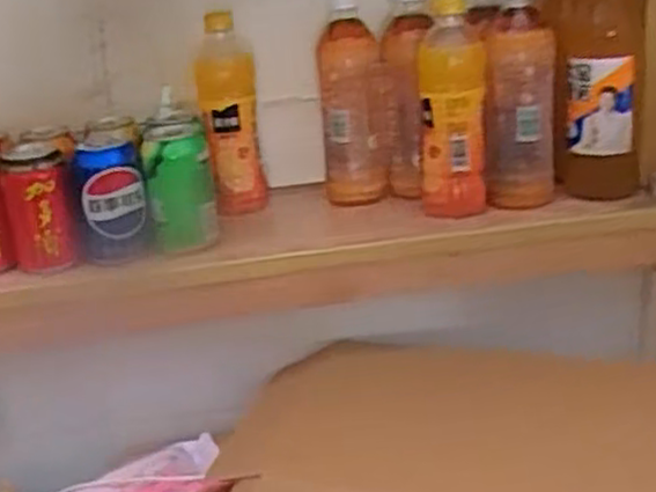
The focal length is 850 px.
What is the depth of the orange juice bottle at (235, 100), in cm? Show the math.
Endpoints: (217, 10), (239, 215)
Actual span ~ 21.9 cm
Span in the image = sqrt((239 - 217)**2 + (215 - 10)**2) = 206 px
Distance from the camera = focal length * actual span / span in the image = 850 * 21.9 / 206 = 90.4 cm
